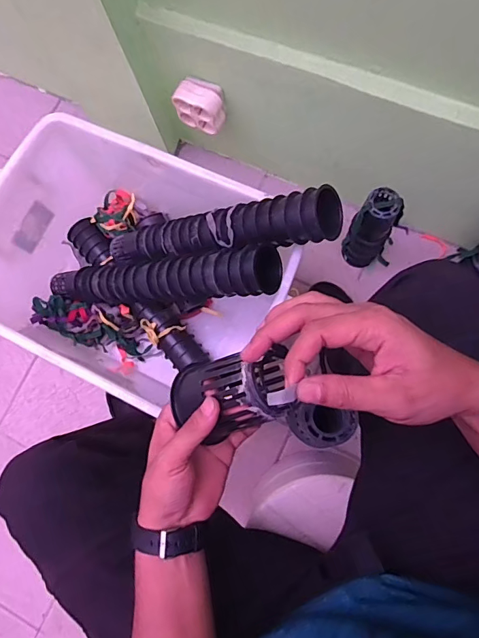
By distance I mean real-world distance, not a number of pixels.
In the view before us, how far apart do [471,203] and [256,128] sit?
0.485 meters

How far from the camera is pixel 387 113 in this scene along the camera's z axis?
81.9 centimetres

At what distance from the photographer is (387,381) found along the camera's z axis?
0.912ft

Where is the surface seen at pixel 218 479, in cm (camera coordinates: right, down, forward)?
(-1.9, 14.5, 39.0)

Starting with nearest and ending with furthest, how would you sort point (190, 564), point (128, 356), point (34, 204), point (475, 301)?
1. point (190, 564)
2. point (475, 301)
3. point (34, 204)
4. point (128, 356)

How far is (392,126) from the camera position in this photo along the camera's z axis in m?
0.842

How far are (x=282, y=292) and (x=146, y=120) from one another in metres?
0.539

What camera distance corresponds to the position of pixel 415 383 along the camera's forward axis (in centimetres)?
27.5

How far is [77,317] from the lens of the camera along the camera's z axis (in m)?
0.910

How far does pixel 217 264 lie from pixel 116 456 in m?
0.315

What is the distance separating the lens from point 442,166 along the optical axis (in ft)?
2.894

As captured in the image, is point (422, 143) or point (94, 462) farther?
point (422, 143)

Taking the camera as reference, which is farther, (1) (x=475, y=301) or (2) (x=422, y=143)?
(2) (x=422, y=143)

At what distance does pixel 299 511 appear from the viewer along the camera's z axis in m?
0.598

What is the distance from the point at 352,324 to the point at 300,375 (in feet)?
0.155

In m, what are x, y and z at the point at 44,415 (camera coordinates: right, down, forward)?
(-0.434, 0.215, 0.962)

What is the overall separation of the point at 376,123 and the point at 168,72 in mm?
425

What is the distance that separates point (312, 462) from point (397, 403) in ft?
1.576

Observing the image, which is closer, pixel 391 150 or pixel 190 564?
pixel 190 564

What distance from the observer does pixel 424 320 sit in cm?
46.0

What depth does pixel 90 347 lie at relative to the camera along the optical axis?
0.944m

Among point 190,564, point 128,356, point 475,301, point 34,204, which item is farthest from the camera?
point 128,356

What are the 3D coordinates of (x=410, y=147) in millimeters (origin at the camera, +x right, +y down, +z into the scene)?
(344, -346, 869)
